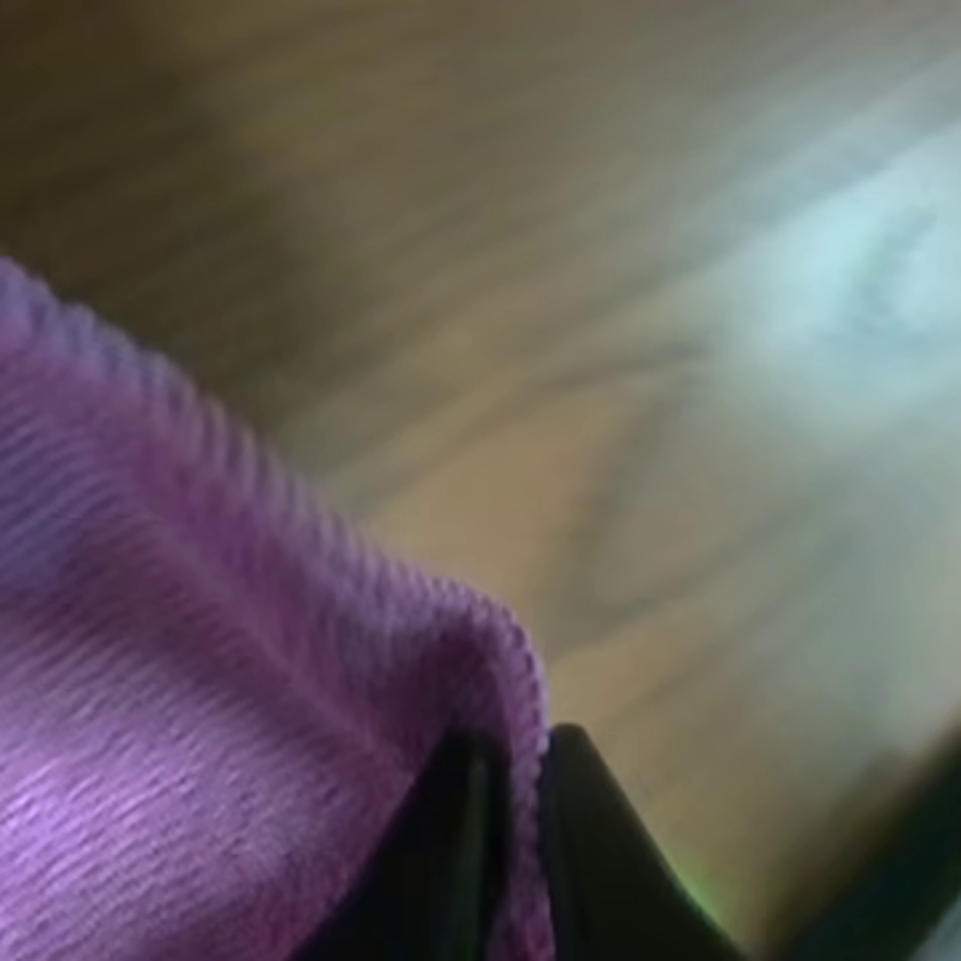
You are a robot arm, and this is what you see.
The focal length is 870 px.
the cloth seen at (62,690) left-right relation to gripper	Left.
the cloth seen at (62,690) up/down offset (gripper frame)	Up: 0.4cm.
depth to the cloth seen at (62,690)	10.5cm.
